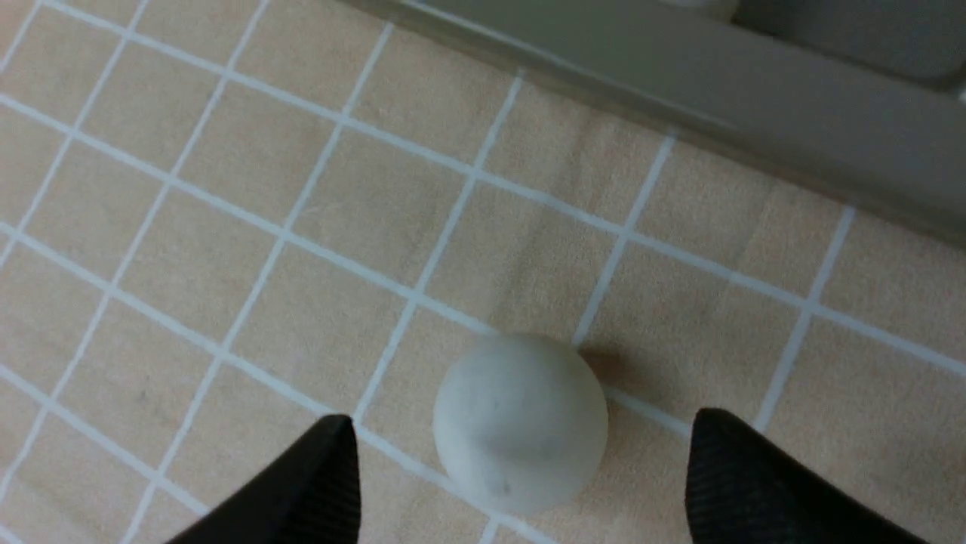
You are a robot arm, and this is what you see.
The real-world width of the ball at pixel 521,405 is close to 3.8 cm.
